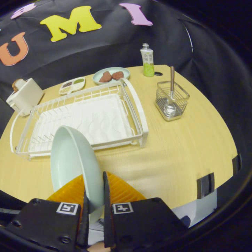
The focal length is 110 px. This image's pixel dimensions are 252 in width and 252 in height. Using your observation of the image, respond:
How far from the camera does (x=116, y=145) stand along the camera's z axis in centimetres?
28.2

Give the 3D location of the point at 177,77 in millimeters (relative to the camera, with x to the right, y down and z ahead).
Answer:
(328, -323, 562)

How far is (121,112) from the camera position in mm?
379

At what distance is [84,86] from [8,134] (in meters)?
0.549

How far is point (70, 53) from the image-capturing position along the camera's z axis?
0.521 m

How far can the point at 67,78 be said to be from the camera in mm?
671

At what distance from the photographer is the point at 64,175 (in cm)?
19.6

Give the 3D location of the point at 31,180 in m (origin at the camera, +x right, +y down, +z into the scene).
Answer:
(-0.288, 0.207, 0.222)

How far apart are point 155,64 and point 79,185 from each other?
0.942 meters

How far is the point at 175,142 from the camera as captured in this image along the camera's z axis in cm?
30.1

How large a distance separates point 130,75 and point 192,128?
1.471ft

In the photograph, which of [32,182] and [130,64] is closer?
[32,182]

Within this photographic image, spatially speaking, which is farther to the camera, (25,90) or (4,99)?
(4,99)

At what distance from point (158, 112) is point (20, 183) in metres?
0.573

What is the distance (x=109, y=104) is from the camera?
0.411 meters

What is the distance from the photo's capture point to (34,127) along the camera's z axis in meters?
0.360

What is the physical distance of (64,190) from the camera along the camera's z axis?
0.081m

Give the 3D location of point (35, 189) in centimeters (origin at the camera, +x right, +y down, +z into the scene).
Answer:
(-25.8, 22.9, 20.4)

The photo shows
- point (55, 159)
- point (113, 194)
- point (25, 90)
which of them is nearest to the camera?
point (113, 194)

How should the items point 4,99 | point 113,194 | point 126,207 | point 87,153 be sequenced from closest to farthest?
point 126,207, point 113,194, point 87,153, point 4,99

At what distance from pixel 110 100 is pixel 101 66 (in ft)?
1.490

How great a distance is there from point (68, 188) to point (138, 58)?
0.885 metres
